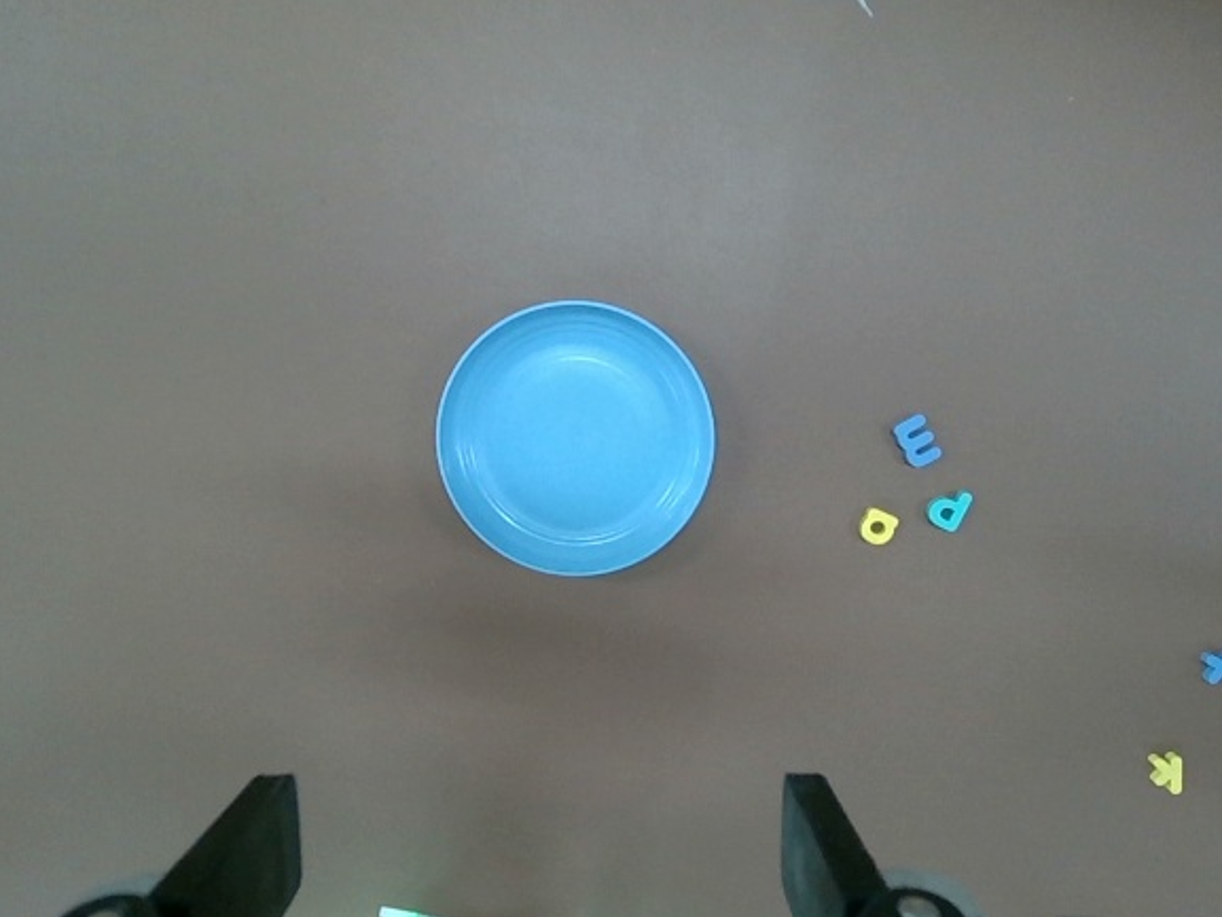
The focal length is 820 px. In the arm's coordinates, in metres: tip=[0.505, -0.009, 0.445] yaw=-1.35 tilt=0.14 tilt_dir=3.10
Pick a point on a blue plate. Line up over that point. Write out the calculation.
Blue plate: pixel (577, 439)
Where the gripper would land: (603, 429)
Gap right in the image ≈ -0.019 m
Gap up in the image ≈ -0.007 m
Image right, in the arm's axes = (cos(yaw), sin(yaw)) = (cos(-1.35), sin(-1.35)) = (0.219, -0.976)
Image up, in the arm's axes = (-sin(yaw), cos(yaw)) = (0.976, 0.219)
Move = gap right × image right + gap up × image up = -0.019 × (0.219, -0.976) + (-0.007) × (0.976, 0.219) = (-0.011, 0.017) m
Target = tip + move = (0.505, -0.009) + (-0.011, 0.017) = (0.494, 0.008) m
Distance to move = √((-0.011)² + 0.017²) = 0.02025 m
Lined up before moving (within 0.02 m)? 0.02025 ≥ 0.02, so no
